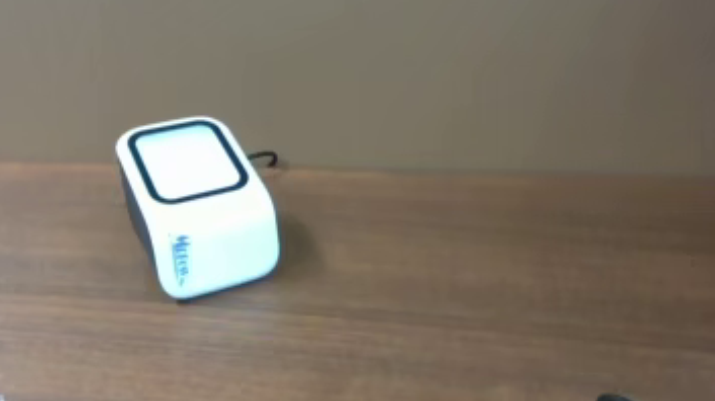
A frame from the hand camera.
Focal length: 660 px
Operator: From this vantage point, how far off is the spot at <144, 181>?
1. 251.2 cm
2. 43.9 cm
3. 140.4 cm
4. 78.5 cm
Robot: 2
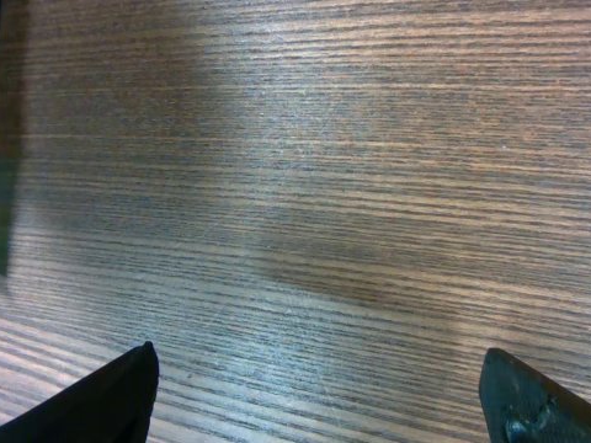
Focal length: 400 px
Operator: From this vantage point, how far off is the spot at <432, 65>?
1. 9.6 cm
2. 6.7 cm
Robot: 1
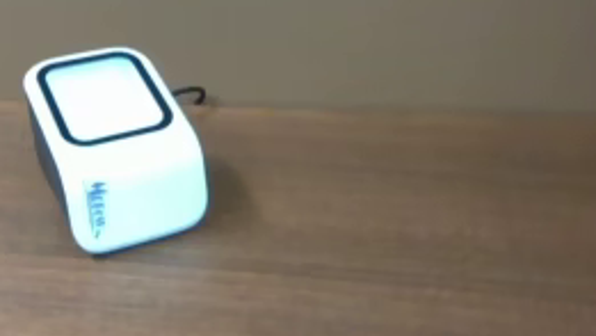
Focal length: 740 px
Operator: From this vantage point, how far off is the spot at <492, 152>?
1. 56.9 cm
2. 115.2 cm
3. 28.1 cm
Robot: 1
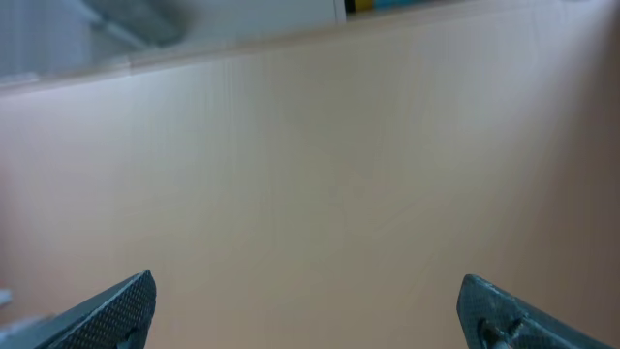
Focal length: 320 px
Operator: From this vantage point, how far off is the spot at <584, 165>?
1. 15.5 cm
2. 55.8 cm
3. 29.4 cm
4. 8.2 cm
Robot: 2
